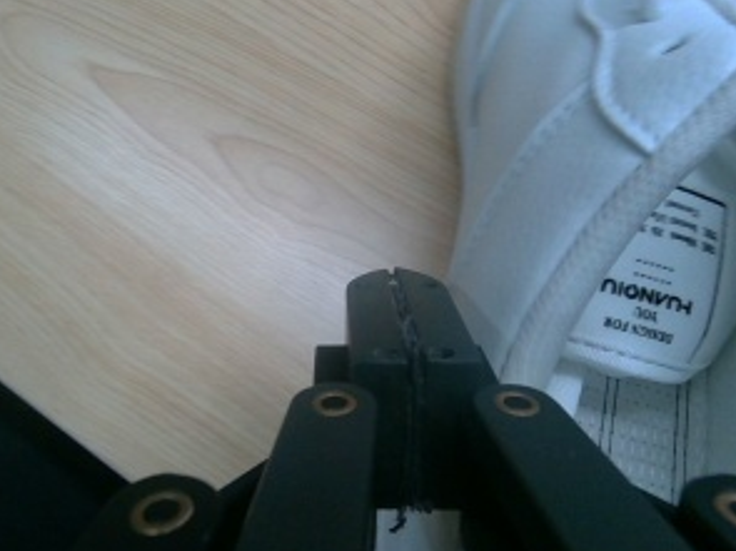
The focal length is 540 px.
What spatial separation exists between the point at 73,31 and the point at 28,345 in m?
0.123

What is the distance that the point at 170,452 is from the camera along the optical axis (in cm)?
15.8

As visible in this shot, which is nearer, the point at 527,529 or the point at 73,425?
the point at 527,529

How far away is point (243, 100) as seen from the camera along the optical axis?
0.200 meters

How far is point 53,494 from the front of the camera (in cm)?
15.1

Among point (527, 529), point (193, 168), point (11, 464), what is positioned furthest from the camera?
point (193, 168)

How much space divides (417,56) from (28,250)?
0.158 meters

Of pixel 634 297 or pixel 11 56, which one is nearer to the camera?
pixel 634 297

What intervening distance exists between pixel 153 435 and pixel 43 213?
3.34 inches

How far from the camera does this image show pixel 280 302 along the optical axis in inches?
6.94

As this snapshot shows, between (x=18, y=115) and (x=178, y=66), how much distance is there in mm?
60

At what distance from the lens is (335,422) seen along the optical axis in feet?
0.224

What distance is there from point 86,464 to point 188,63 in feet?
0.478

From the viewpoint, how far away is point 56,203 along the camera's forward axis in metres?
0.180

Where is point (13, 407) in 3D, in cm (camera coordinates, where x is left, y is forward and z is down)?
(10.7, 15.8, 4.0)

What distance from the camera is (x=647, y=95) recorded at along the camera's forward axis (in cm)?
9.3

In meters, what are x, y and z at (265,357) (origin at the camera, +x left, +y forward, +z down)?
(0.032, 0.170, 0.026)

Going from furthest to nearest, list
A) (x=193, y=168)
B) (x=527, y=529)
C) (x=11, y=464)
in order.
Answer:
(x=193, y=168) → (x=11, y=464) → (x=527, y=529)

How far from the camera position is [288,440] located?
64 millimetres

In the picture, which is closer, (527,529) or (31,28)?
(527,529)

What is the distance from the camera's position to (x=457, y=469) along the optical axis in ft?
0.261

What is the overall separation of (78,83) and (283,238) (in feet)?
0.323

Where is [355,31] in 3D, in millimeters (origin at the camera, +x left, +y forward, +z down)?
(5, 216, -97)
